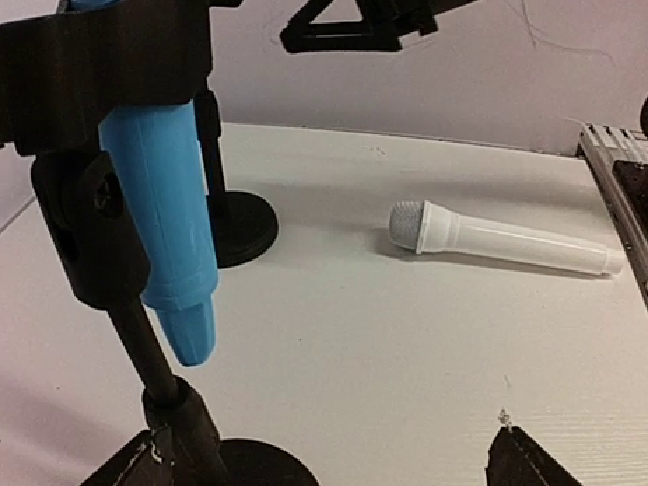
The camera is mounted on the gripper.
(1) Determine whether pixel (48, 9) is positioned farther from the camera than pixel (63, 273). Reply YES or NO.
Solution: YES
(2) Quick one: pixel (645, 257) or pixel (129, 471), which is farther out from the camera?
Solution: pixel (645, 257)
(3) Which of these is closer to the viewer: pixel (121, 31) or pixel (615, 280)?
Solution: pixel (121, 31)
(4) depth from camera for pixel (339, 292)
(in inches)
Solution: about 16.3 in
